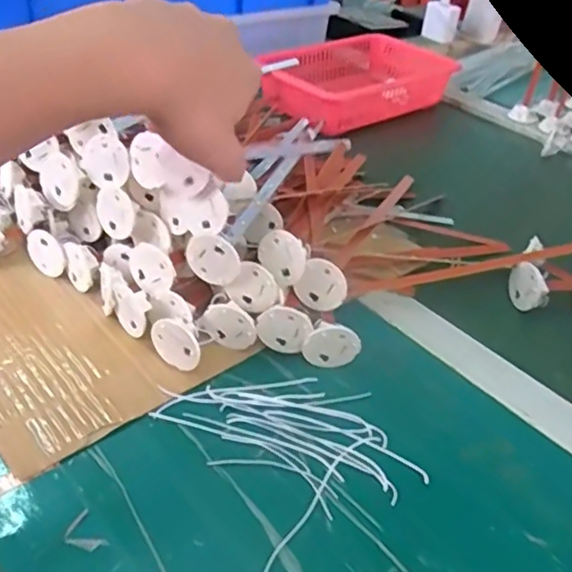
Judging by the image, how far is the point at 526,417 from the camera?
0.402 m

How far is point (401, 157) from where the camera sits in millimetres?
740

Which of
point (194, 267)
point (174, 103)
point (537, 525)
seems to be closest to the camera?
point (174, 103)

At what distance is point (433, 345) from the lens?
455 mm

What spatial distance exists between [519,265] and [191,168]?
0.907 ft

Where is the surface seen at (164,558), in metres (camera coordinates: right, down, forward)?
(-0.063, 0.140, 0.315)

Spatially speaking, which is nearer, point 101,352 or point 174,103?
point 174,103

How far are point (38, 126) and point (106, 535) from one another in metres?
0.211

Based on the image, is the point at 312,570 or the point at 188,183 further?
the point at 188,183

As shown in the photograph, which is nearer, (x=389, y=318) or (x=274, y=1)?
(x=389, y=318)

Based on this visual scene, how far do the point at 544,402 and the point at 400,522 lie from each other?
142 mm

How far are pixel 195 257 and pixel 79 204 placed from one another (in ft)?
0.435

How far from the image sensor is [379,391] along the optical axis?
16.37 inches

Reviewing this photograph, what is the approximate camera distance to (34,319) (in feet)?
1.494

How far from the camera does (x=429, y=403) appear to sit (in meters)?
0.410

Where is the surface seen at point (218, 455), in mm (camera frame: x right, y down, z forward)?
(-41, 102, 368)

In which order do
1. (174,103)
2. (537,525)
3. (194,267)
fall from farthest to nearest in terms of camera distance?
1. (194,267)
2. (537,525)
3. (174,103)

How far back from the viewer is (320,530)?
33.5 centimetres

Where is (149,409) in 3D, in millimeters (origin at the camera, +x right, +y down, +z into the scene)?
(-87, 79, 392)

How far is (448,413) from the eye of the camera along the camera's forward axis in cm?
40.5

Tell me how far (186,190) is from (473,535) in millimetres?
272

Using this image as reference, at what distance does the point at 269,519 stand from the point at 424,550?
0.085 metres

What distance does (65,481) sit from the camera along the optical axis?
0.350 meters
